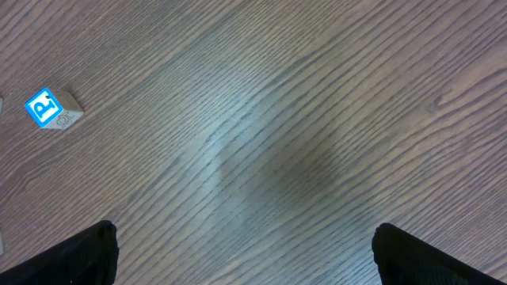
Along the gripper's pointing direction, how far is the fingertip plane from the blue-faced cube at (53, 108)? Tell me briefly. The blue-faced cube at (53, 108): 167 millimetres.
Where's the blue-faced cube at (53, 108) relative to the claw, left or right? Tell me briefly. Left, that's it.
